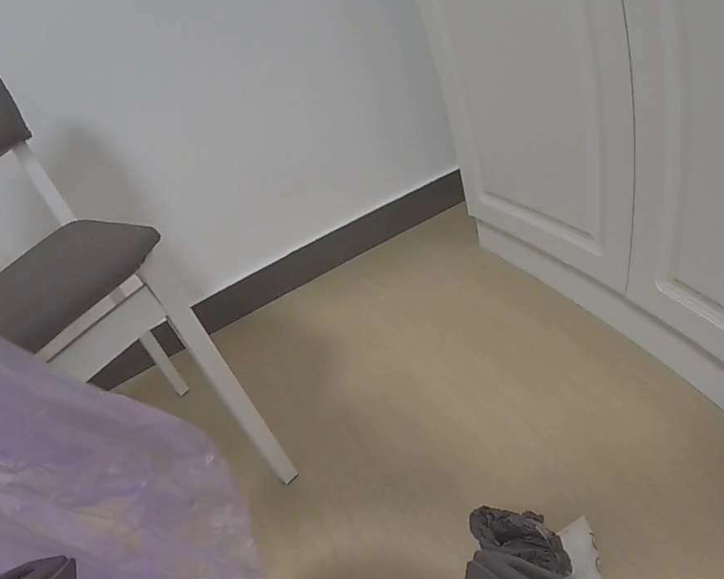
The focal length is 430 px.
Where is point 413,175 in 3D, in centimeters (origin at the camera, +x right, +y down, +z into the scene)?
(13.2, -28.5, 108.7)

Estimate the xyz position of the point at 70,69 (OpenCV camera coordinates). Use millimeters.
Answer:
(-525, -443, 651)

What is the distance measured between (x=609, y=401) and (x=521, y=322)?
21.9 centimetres

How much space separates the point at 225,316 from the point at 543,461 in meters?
0.760

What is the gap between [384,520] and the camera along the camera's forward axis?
52.7cm

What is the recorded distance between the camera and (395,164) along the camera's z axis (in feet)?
3.453

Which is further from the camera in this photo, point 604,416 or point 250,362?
point 250,362

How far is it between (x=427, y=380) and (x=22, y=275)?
2.072 ft

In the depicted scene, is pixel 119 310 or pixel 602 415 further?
pixel 602 415

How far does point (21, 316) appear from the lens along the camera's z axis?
1.030 feet

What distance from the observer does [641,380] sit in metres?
0.602

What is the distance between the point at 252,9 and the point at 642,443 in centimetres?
99.0

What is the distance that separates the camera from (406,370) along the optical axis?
74.8cm

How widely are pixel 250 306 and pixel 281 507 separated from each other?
0.554 meters

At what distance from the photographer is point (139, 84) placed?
72.6 centimetres

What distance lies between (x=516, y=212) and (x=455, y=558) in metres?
0.587

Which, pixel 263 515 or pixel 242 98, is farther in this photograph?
pixel 242 98

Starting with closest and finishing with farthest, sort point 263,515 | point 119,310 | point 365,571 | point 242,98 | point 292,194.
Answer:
point 119,310
point 365,571
point 263,515
point 242,98
point 292,194

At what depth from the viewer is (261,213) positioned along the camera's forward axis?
0.950 m

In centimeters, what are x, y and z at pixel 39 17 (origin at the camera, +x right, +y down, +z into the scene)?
(-56.0, -53.8, 58.5)

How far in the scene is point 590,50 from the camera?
480 millimetres

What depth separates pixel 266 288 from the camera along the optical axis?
1025 millimetres

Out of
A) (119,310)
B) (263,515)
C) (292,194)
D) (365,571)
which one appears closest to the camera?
(119,310)
